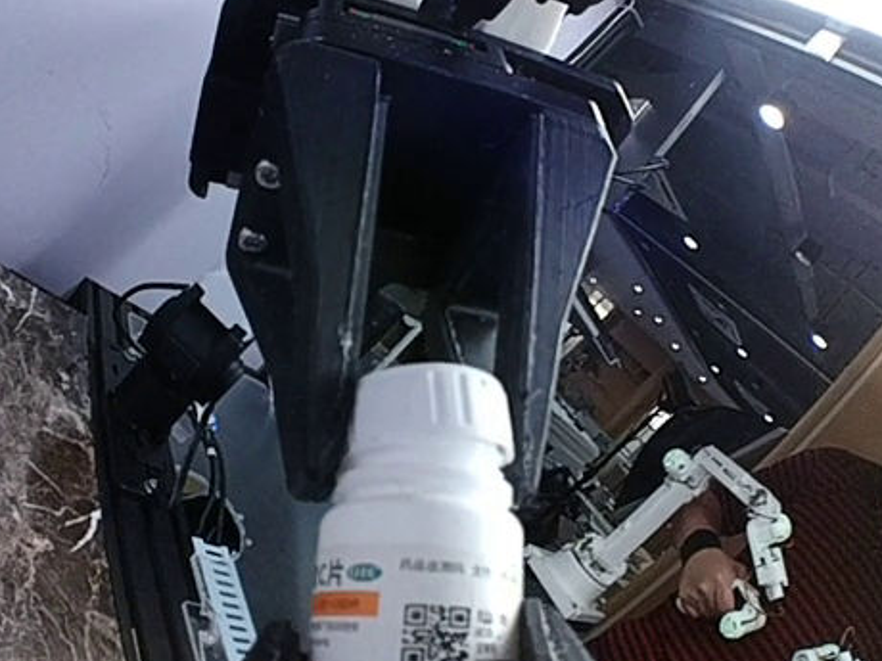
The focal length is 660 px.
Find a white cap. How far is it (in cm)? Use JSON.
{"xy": [424, 401], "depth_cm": 9.9}
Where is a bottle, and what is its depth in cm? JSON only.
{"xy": [417, 596], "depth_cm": 8.1}
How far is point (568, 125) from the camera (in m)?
0.134
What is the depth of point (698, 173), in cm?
480.3
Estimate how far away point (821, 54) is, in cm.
53.1
